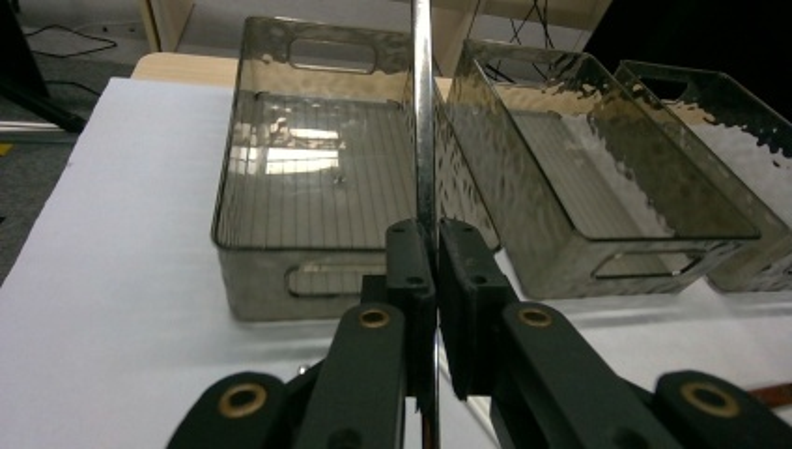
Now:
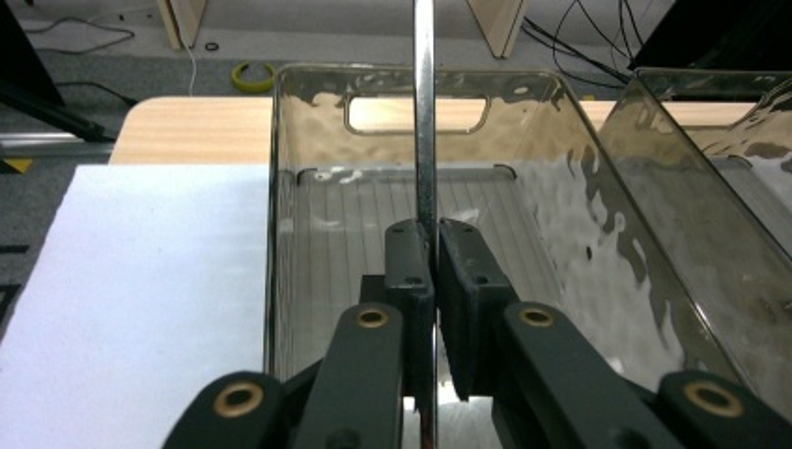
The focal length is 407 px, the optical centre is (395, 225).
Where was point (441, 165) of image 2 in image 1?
[351, 99]
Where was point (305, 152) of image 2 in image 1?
[260, 80]
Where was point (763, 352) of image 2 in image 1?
[505, 171]
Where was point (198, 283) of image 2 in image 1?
[189, 140]
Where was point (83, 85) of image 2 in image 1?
[64, 84]
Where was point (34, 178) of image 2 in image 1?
[13, 161]
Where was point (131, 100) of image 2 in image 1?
hidden
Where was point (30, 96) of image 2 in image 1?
[18, 85]
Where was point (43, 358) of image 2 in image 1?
[96, 163]
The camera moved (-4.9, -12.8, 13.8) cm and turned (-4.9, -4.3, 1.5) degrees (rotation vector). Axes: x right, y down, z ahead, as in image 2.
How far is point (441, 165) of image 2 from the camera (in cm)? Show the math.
Same point in image 1: (351, 99)
Lens distortion: small
With the camera's turn undone = (351, 99) rotated by (4.9, 4.3, -1.5) degrees = (377, 61)
Shift in y = 61 - 165 = -104 px
Pixels from centre = 61 - 225 = -164 px
Depth = (focal length * move down - pixels from centre * move ahead) / shift = (407 * (-12.8) - (-164) * 13.8) / (-104) = (-5209.6 - (-2263.2)) / (-104) = -2946.4 / (-104) = 28.3 cm
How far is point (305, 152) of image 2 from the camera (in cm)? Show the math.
Same point in image 1: (260, 80)
Lens distortion: small
With the camera's turn undone = (260, 80) rotated by (4.9, 4.3, -1.5) degrees = (285, 47)
Shift in y = 47 - 152 = -105 px
Pixels from centre = 47 - 225 = -178 px
Depth = (focal length * move down - pixels from centre * move ahead) / shift = (407 * (-12.8) - (-178) * 13.8) / (-105) = (-5209.6 - (-2456.4)) / (-105) = -2753.2 / (-105) = 26.2 cm
